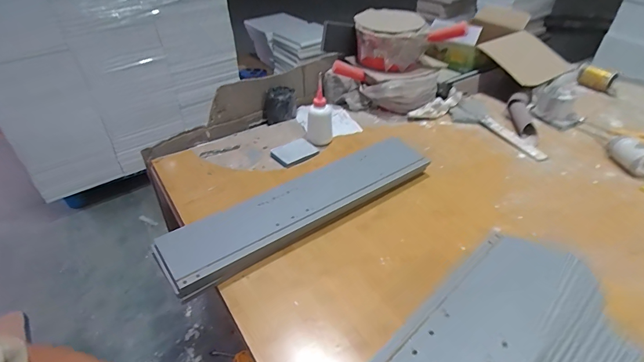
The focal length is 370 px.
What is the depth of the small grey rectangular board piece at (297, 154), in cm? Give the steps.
Edge pixels: (274, 160), (313, 145)
True size ≈ 9.9 cm
Size in the image = √((313 - 274)² + (160 - 145)²) = 42 px
Depth = focal length · true size / size in the image = 370 · 9.9 / 42 = 87.2 cm
